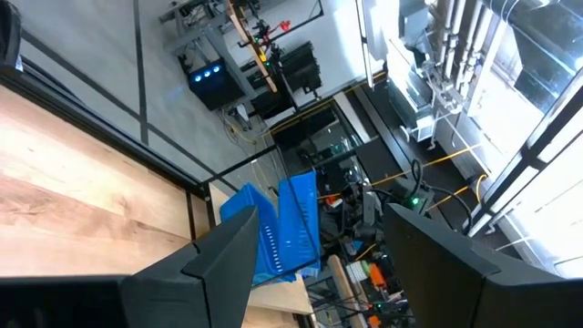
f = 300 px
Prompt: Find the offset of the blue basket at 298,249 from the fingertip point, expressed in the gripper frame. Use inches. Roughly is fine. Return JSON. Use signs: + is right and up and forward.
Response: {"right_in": 0, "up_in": -7, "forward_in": 9}

